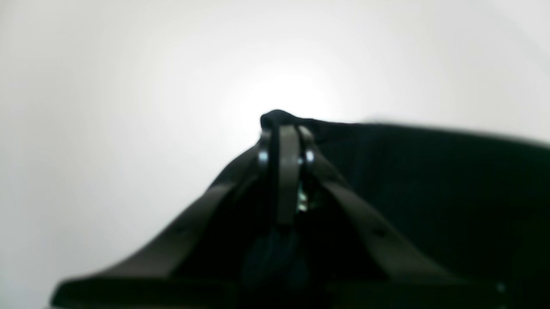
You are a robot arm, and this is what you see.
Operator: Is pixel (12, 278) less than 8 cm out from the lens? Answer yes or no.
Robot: No.
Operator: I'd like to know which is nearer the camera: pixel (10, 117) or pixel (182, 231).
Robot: Pixel (182, 231).
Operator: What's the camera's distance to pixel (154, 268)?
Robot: Roughly 5.0 cm.
